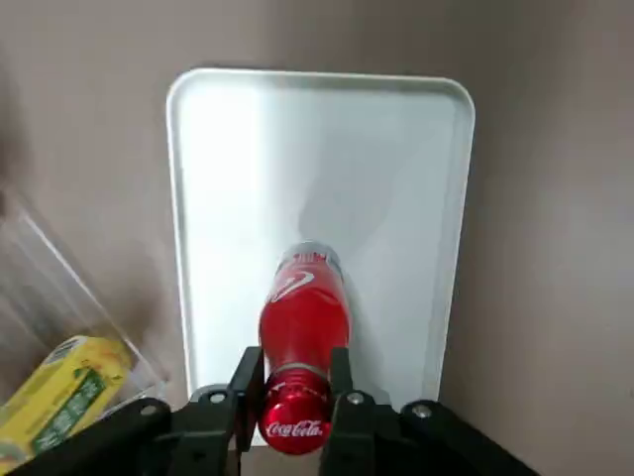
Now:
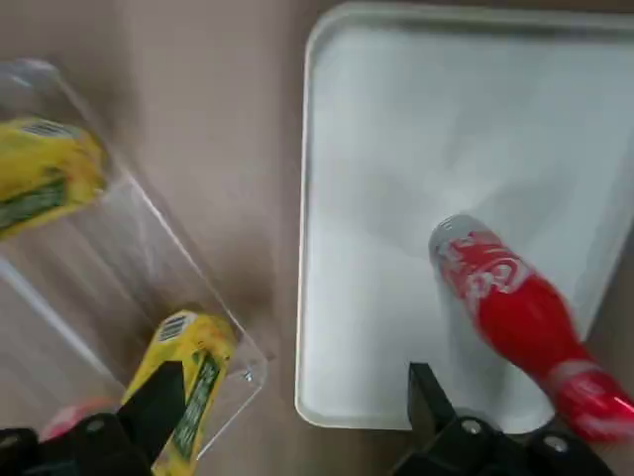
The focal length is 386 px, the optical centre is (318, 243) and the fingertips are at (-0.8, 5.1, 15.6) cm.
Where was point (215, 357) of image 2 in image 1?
[100, 375]
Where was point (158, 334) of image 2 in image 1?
[47, 358]
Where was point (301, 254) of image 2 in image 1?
[181, 278]
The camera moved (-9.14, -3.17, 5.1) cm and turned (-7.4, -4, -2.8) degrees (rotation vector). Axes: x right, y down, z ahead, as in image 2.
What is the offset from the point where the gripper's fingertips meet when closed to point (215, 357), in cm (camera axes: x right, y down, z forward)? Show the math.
In image 1: (100, 375)
Lens distortion: small
With the camera's turn undone = (100, 375) rotated by (7.4, 4, 2.8) degrees = (136, 308)
Parallax in x = 136 − 215 = -79 px
Pixels from centre = 136 − 318 = -182 px
Depth = (focal length × move right − pixels from centre × move ahead) / parallax = (386 × (-9.14) − (-182) × 5.1) / (-79) = (-3528.04 − (-928.2)) / (-79) = -2599.84 / (-79) = 32.9 cm
Right of the camera = (x − centre x) × depth / focal length = (215 − 318) × 32.9 / 386 = -8.8 cm
Down from the camera = (y − centre y) × depth / focal length = (357 − 243) × 32.9 / 386 = 9.7 cm
From the fingertips = (right, down, depth) − fingertips = (-8.8, 9.7, 32.9) − (-0.8, 5.1, 15.6) = (-8.0, 4.6, 17.3) cm
Is that point where the fingertips would close? no
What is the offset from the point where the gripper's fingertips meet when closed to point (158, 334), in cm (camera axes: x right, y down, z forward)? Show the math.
In image 1: (47, 358)
Lens distortion: small
With the camera's turn undone = (47, 358) rotated by (7.4, 4, 2.8) degrees = (88, 290)
Parallax in x = 88 − 158 = -70 px
Pixels from centre = 88 − 318 = -230 px
Depth = (focal length × move right − pixels from centre × move ahead) / parallax = (386 × (-9.14) − (-230) × 5.1) / (-70) = (-3528.04 − (-1173)) / (-70) = -2355.04 / (-70) = 33.6 cm
Right of the camera = (x − centre x) × depth / focal length = (158 − 318) × 33.6 / 386 = -13.9 cm
Down from the camera = (y − centre y) × depth / focal length = (334 − 243) × 33.6 / 386 = 7.9 cm
From the fingertips = (right, down, depth) − fingertips = (-13.9, 7.9, 33.6) − (-0.8, 5.1, 15.6) = (-13.1, 2.8, 18.0) cm
Is that point where the fingertips would close? no
